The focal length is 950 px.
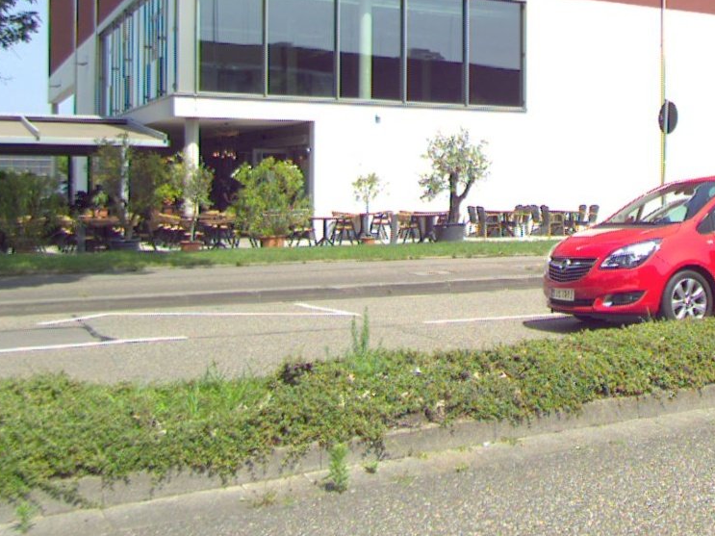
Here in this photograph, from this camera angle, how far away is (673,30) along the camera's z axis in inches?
1199

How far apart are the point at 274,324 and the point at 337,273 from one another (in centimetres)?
507

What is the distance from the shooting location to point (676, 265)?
29.9ft

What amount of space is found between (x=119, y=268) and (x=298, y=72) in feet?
110

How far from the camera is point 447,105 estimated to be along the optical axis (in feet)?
90.1

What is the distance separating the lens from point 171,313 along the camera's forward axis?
11.3 metres

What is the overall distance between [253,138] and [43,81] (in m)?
29.9

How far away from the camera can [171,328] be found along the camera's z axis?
31.5ft

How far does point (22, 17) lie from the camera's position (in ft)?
57.3

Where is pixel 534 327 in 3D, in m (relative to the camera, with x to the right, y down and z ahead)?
(1.73, 0.56, 9.14)

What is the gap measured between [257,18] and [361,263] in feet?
37.2

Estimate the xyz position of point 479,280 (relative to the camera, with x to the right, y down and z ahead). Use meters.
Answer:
(1.99, 0.20, 15.16)

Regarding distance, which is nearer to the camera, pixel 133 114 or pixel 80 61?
pixel 133 114

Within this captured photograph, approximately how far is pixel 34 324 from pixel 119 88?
22.7 metres

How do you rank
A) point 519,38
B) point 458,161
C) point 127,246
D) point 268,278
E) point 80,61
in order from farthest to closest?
point 80,61 → point 519,38 → point 458,161 → point 127,246 → point 268,278

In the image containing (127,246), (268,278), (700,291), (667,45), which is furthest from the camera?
(667,45)

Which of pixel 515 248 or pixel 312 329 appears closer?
pixel 312 329

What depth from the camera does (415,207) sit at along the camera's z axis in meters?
27.3

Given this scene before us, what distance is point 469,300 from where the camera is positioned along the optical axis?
12052 millimetres

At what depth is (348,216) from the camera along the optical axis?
2655 centimetres

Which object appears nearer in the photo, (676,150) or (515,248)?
(515,248)

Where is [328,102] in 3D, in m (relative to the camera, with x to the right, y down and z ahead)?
(-0.76, -4.36, 26.06)

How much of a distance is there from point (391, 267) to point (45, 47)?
1759 inches
